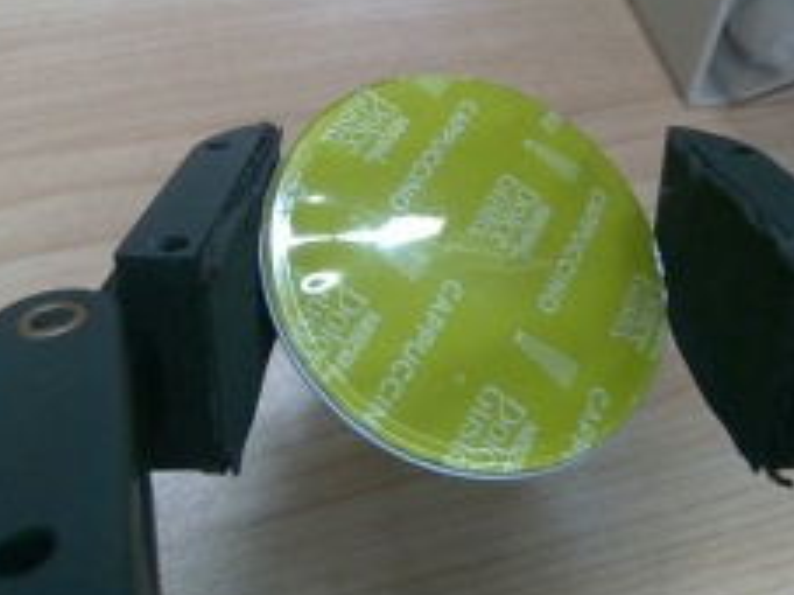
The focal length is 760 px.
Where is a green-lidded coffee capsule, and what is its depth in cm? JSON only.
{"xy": [463, 267], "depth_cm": 8.2}
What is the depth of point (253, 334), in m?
0.09
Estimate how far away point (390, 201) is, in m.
0.08
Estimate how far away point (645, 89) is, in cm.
19.8
